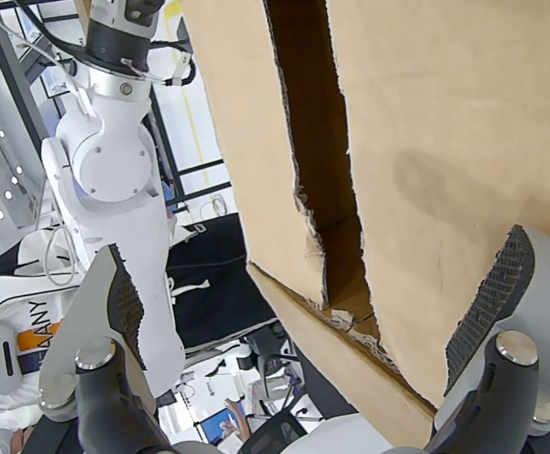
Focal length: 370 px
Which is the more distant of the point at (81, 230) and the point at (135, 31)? The point at (81, 230).
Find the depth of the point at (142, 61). 36.4 centimeters.
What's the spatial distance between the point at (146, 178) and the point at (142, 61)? 11.8 centimeters.
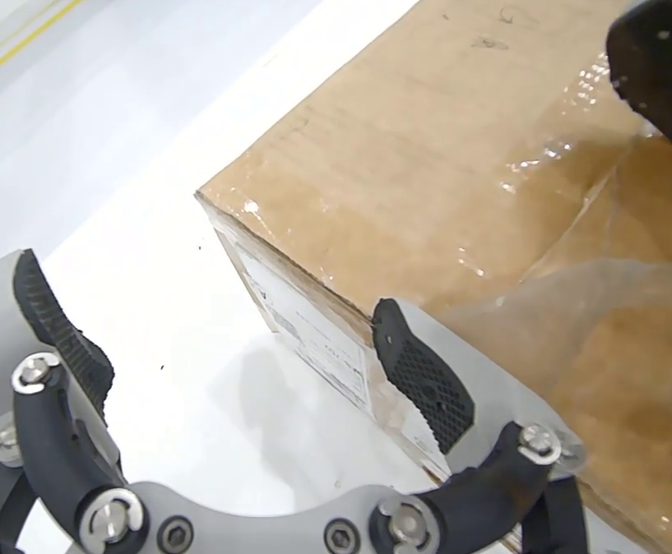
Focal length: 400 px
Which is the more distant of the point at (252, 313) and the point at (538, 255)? The point at (252, 313).
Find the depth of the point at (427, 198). 15.1 centimeters.
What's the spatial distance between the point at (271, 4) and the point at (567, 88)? 197.1 centimeters.
